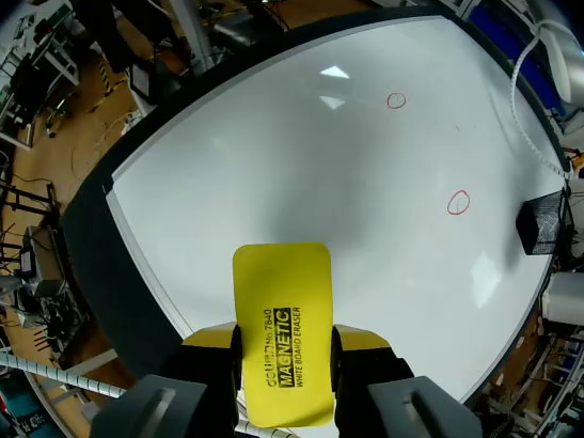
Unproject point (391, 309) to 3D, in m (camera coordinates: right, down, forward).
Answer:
(0.106, 0.094, 0.209)

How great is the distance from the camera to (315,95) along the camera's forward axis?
0.249 metres

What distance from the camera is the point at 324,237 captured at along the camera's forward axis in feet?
0.725

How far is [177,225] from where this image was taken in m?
0.223

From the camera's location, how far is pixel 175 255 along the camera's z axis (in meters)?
0.217

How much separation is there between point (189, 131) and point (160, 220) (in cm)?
11.2

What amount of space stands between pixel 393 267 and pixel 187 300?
221 millimetres

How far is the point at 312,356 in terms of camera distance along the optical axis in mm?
89

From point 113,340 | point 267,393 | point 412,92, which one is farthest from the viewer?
point 412,92

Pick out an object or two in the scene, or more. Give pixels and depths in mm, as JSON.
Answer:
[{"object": "eraser", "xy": [284, 299], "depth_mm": 95}]

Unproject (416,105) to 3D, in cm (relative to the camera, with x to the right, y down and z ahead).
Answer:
(17.4, -16.0, 25.0)

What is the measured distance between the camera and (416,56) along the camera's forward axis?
0.271 metres

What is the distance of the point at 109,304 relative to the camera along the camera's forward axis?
0.209 metres

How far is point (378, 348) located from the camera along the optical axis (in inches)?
2.96

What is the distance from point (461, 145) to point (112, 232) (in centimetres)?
48.9

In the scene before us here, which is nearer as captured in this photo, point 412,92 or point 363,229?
point 363,229

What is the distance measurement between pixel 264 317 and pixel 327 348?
0.033 m
